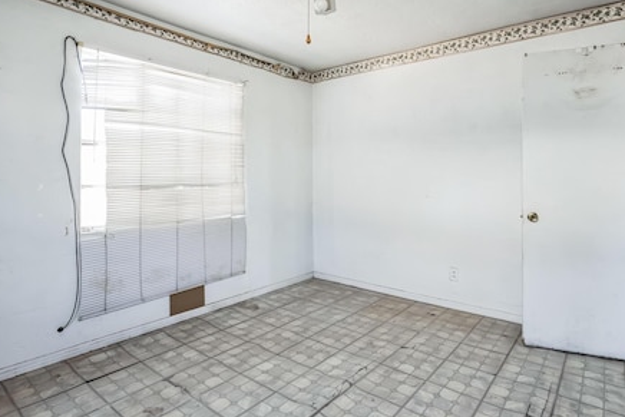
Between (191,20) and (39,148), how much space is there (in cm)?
156

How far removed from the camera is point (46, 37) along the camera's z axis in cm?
251

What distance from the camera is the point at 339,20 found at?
2982 mm

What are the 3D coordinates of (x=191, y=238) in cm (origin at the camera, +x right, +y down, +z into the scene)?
(-111, 27, 341)

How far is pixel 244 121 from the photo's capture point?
382 cm

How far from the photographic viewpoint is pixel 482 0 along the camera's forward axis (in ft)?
8.64

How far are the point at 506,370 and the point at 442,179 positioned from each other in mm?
1778

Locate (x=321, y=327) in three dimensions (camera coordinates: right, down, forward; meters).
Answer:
(0.09, 1.03, 3.27)

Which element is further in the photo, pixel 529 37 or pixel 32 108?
pixel 529 37

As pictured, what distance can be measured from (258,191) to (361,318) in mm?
1721

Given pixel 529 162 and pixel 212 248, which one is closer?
pixel 529 162

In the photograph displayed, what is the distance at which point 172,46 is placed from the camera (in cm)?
319

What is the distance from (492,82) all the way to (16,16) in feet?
12.2

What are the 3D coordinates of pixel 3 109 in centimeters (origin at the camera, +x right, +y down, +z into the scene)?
(-199, -65, 238)

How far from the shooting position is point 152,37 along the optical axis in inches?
120

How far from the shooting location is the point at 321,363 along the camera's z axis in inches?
105

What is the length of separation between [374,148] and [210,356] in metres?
2.65

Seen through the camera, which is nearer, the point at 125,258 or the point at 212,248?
the point at 125,258

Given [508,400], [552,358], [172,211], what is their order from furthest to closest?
[172,211]
[552,358]
[508,400]

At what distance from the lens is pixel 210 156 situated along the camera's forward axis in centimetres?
353

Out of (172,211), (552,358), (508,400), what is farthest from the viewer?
(172,211)

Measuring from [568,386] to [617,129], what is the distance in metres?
1.74

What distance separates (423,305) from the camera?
375 centimetres
